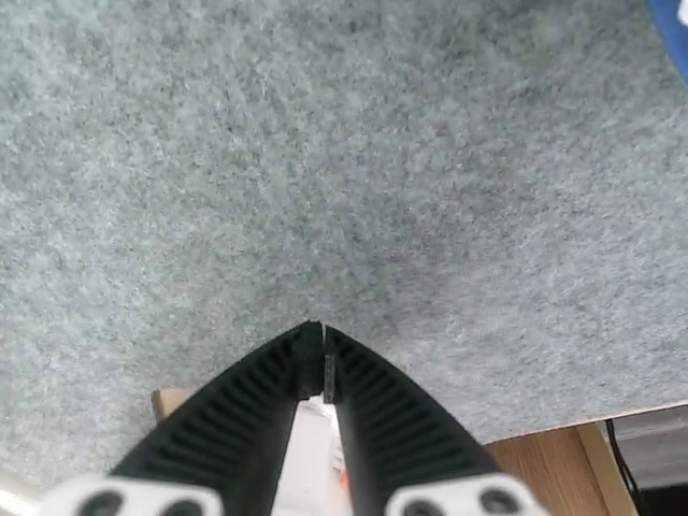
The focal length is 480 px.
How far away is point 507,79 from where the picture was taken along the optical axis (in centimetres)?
16.0

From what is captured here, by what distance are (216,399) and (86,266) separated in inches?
5.68

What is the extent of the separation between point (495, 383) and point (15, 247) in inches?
8.95

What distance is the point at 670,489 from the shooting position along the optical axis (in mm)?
1492

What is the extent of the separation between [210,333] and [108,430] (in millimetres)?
112

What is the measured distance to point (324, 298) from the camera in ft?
0.70

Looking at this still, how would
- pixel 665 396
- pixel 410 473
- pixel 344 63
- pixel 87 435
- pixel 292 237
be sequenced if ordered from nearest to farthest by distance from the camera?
1. pixel 410 473
2. pixel 344 63
3. pixel 292 237
4. pixel 665 396
5. pixel 87 435

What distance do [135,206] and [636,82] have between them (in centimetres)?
18.5

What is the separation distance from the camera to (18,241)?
8.23 inches

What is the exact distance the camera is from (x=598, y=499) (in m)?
0.35

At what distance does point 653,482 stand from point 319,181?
1.75 meters

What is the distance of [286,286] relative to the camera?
209 mm

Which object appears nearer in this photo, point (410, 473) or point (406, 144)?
point (410, 473)

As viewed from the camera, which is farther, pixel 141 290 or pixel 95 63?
pixel 141 290

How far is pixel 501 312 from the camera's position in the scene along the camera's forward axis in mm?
213

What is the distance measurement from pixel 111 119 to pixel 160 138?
18mm

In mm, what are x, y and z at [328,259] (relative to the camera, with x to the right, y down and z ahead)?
(-11, 0, 203)

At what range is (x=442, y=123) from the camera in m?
0.17

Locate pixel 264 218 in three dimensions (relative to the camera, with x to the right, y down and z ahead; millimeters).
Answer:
(-36, -16, 193)

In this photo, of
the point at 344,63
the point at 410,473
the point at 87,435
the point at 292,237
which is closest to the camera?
the point at 410,473

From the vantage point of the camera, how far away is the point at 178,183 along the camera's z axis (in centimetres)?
18.6

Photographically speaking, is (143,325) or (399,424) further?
(143,325)

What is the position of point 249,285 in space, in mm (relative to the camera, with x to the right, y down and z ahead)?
(-45, 12, 207)
